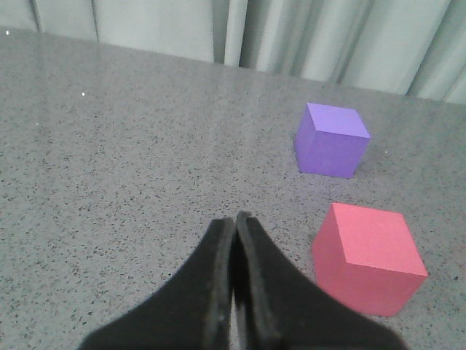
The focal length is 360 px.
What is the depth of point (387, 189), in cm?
41.4
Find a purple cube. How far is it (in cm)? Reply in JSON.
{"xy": [332, 138], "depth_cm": 38.4}
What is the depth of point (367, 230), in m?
0.274
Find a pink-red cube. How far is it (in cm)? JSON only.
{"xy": [369, 266], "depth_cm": 24.8}
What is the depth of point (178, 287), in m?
0.074
